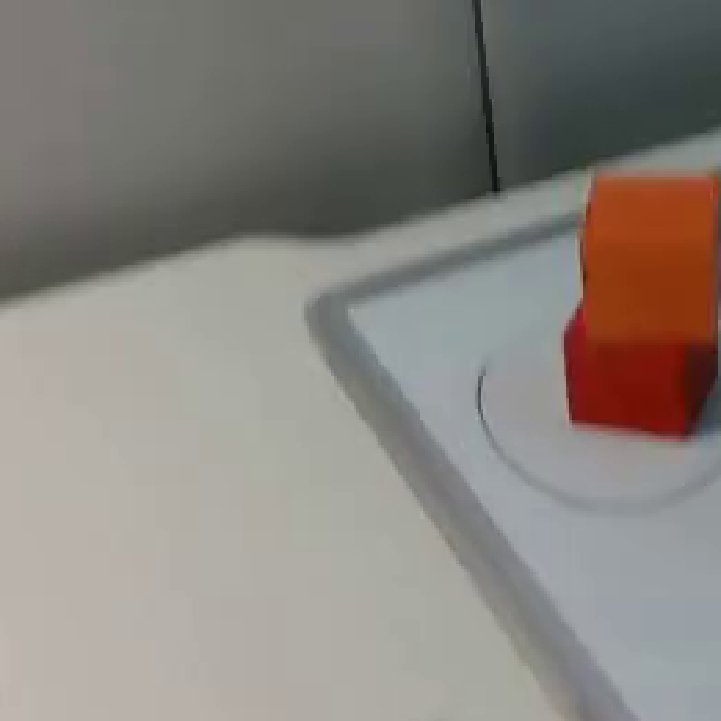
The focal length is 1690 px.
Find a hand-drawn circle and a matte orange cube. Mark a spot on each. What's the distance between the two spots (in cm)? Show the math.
Hand-drawn circle: at (587, 468), depth ~ 66.7 cm
Matte orange cube: at (653, 227), depth ~ 62.1 cm
Difference in the image plane ~ 9.4 cm
Depth difference = 66.7 - 62.1 = 4.6 cm
Straight-line distance = sqrt(difference in the image plane**2 + depth difference**2) = sqrt(9.4**2 + 4.6**2) = 10.5 cm
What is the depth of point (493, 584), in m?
0.620
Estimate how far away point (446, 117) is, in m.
0.901
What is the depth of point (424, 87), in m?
0.885
